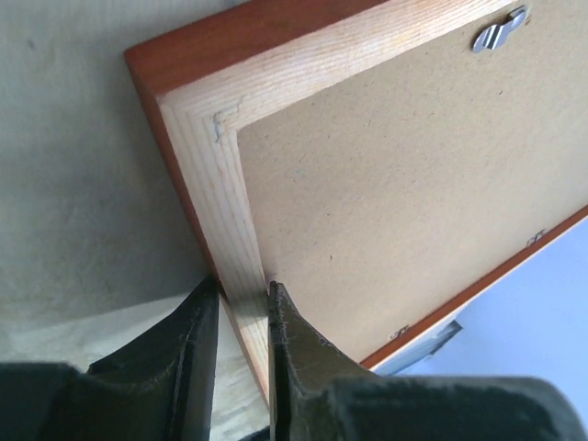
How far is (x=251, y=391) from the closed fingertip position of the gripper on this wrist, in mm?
146

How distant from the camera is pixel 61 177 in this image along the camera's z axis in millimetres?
84

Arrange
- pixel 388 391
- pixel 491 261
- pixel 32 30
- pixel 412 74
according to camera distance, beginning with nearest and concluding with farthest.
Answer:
pixel 388 391 → pixel 32 30 → pixel 412 74 → pixel 491 261

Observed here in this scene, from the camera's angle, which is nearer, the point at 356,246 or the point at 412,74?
the point at 412,74

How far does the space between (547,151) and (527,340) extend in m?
0.429

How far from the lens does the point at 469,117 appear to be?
0.509 ft

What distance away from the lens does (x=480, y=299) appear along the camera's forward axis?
609mm

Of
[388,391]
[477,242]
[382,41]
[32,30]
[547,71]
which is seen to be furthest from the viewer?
[477,242]

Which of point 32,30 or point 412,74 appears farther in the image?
point 412,74

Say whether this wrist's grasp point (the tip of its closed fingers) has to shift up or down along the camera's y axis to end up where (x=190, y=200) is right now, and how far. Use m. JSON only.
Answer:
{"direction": "up", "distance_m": 0.030}

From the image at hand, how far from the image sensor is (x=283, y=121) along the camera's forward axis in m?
0.102

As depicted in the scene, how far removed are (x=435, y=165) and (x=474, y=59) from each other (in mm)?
47

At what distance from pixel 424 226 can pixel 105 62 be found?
17.3cm

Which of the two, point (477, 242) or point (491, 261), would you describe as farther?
point (491, 261)

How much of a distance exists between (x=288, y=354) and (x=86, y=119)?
0.064 metres

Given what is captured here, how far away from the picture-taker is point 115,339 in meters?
0.138

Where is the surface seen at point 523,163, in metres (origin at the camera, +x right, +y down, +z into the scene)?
(0.126, -0.032, 0.226)

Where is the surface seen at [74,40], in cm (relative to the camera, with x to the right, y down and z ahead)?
(-4.0, -3.2, 6.8)

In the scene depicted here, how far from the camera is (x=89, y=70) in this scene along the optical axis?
0.238ft

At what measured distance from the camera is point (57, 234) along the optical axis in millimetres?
93

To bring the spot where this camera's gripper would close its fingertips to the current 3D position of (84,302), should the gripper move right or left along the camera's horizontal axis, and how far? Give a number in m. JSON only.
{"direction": "left", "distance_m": 0.045}

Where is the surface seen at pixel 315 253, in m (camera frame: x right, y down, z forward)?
(0.008, 0.013, 0.161)

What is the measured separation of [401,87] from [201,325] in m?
0.088

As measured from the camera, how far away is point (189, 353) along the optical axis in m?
0.083

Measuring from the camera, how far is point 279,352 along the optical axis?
0.083 metres

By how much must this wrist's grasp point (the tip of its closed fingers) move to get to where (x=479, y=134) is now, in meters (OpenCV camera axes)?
(0.096, -0.062, 0.024)

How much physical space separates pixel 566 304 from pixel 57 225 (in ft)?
1.993
